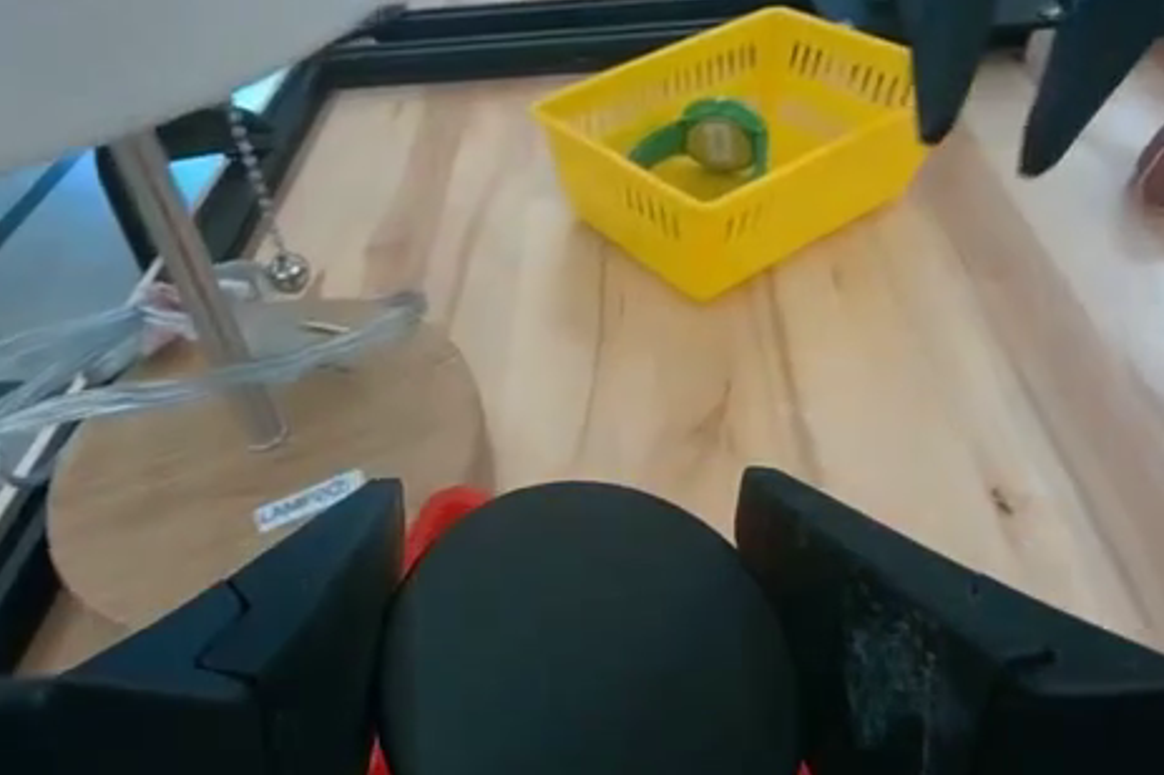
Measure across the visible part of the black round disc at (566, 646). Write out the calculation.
Physical span ≈ 4.1 cm
Opposite edges: (385, 646), (783, 646)
Span in the image = 783 - 385 = 398 px
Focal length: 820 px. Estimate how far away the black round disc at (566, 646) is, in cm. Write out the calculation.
Distance from the camera = focal length × physical span / span in the image = 820 × 4.1 / 398 = 8.4 cm
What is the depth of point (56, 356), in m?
0.272
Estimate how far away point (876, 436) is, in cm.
27.5
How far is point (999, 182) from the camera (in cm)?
37.0
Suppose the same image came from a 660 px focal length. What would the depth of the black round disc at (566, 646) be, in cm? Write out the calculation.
Distance from the camera = focal length × physical span / span in the image = 660 × 4.1 / 398 = 6.8 cm
